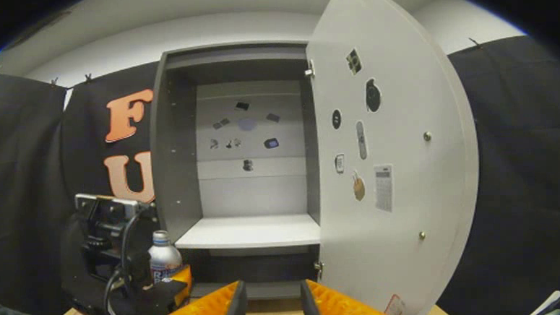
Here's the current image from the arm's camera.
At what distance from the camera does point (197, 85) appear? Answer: Somewhere near 0.808 m.
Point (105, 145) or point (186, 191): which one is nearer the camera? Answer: I'd say point (186, 191).
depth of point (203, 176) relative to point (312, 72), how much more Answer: Around 0.310 m deeper.
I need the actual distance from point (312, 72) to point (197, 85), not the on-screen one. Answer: About 0.493 m, straight-line.
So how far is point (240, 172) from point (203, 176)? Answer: It's about 0.144 m.
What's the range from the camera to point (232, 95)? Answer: I'd say 0.844 m.
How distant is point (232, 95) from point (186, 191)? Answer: The distance is about 0.441 m.
